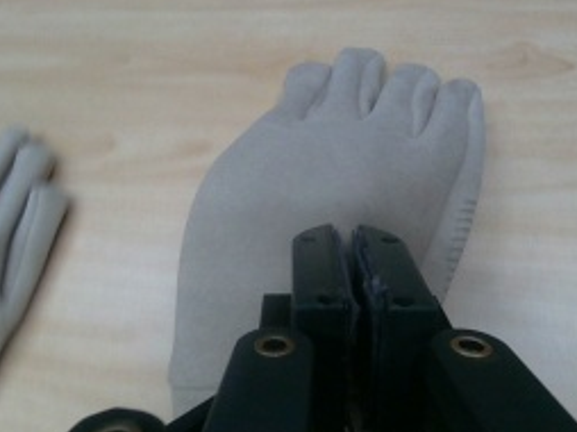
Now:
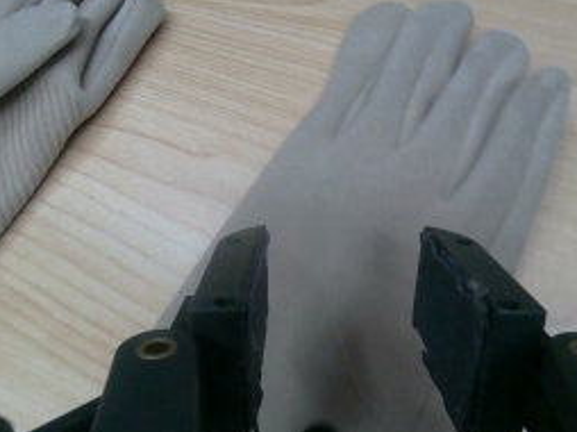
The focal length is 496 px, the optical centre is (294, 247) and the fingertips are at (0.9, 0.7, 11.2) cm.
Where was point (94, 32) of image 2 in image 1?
[3, 245]
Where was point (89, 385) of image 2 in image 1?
out of view
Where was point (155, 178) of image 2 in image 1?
[88, 372]
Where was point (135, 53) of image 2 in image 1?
[47, 246]
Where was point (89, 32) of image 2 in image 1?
out of view
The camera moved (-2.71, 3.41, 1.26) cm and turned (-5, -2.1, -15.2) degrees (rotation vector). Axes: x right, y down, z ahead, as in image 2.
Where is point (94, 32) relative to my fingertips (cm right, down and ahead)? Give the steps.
Match in image 1: (3, 245)
Lens distortion: small
Corrected for the turn = (3, 245) rotated by (5, 2.1, 15.2) degrees = (40, 129)
Disparity in y = 129 - 32 = 97 px
Pixels from centre = 129 - 247 = -118 px
Depth = (focal length × move down - pixels from centre × move ahead) / disparity = (496 × 3.41 - (-118) × 1.26) / 97 = (1691.36 - (-148.68)) / 97 = 1840.04 / 97 = 19.0 cm
Right of the camera = (x - centre x) × depth / focal length = (94 - 294) × 19.0 / 496 = -7.7 cm
Down from the camera = (y - centre y) × depth / focal length = (32 - 247) × 19.0 / 496 = -8.2 cm
From the fingertips = (right, down, depth) - fingertips = (-7.7, -8.2, 19.0) - (0.9, 0.7, 11.2) = (-8.6, -8.9, 7.8) cm
Between the fingers? no
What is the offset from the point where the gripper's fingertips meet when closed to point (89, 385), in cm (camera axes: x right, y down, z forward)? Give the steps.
Match in image 1: out of view, so can't triangulate
Depth by eye ≈ 14.0 cm
Right of the camera = (x - centre x) × depth / focal length = (89 - 294) × 14.0 / 496 = -5.8 cm
Down from the camera = (y - centre y) × depth / focal length = (385 - 247) × 14.0 / 496 = 3.9 cm
From the fingertips = (right, down, depth) - fingertips = (-5.8, 3.9, 14.0) - (0.9, 0.7, 11.2) = (-6.7, 3.2, 2.8) cm
Between the fingers? no
